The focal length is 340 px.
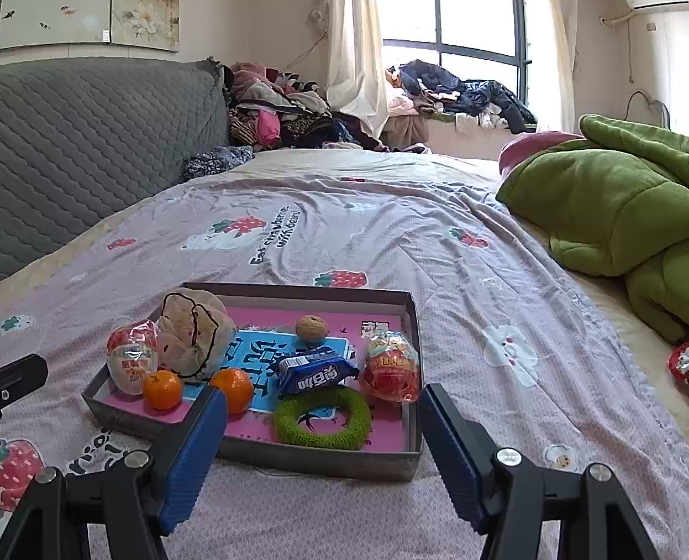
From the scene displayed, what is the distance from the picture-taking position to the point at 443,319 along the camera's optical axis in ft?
1.29

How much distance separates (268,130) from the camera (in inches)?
67.21

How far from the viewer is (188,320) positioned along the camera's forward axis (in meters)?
0.33

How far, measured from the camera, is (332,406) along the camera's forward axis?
274mm

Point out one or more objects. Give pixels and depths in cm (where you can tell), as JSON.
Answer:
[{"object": "green ring", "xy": [321, 418]}, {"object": "green blanket", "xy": [660, 224]}, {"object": "shallow grey tray", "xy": [406, 302], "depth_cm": 39.1}, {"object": "blue biscuit pack", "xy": [317, 369], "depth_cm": 26.2}, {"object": "walnut", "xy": [312, 328], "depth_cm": 34.2}]

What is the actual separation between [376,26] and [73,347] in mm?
2662

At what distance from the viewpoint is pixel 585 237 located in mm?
526

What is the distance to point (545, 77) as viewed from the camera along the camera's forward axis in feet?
7.12

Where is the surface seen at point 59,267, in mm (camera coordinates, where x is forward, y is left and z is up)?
(522, 589, 37)

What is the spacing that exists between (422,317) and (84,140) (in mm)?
1040

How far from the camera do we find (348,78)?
2159mm

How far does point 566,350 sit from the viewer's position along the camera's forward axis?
1.061 feet

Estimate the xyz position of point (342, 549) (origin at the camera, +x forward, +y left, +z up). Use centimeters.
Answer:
(16.3, -0.2, -16.7)

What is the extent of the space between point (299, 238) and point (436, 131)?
2.40 m

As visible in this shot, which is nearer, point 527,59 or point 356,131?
point 356,131

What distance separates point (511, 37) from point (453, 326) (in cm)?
362.3

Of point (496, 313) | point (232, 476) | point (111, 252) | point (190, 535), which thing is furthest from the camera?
point (111, 252)

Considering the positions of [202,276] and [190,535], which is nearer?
[190,535]
